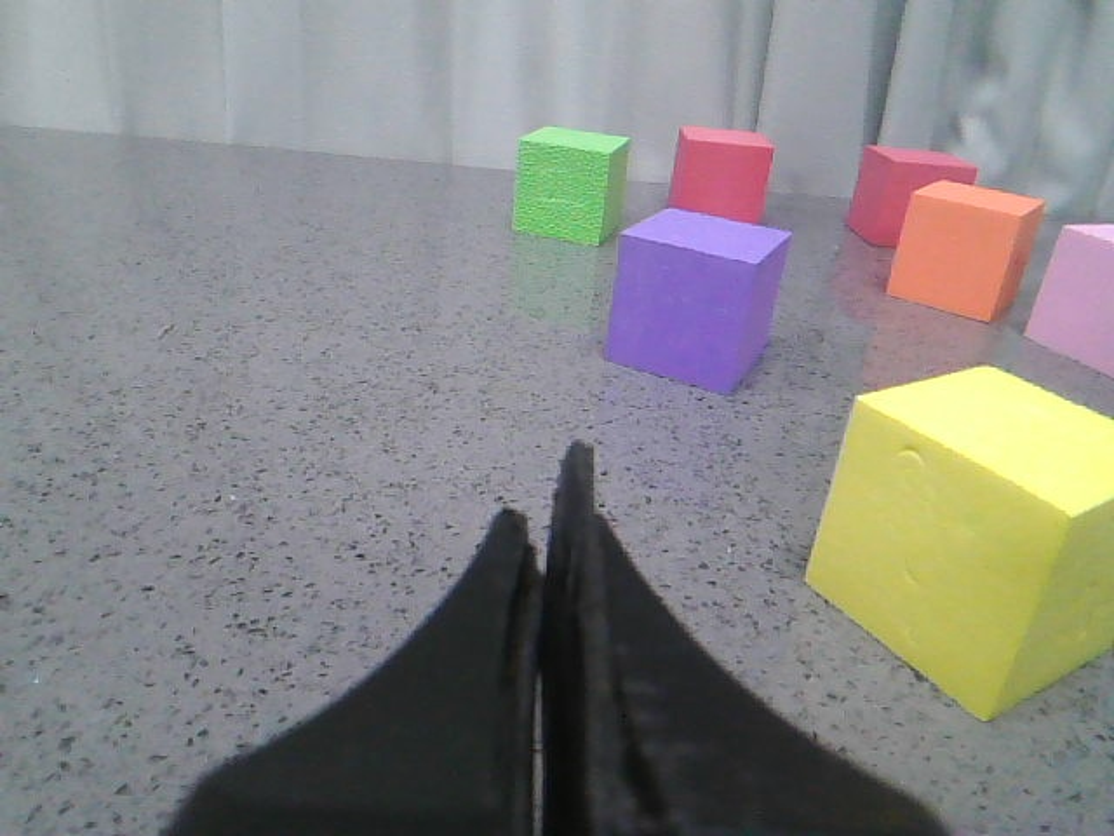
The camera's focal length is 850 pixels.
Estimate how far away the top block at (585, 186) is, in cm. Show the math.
Real span: about 7.3 cm
Endpoints: (517, 179), (624, 191)
Span in pixels = sqrt((624 - 517)^2 + (191 - 179)^2) = 108 px
Distance = focal length * real span / span in pixels = 850 * 7.3 / 108 = 57.5 cm
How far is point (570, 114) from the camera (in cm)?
72.7
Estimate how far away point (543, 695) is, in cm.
10.8
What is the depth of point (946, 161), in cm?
60.6
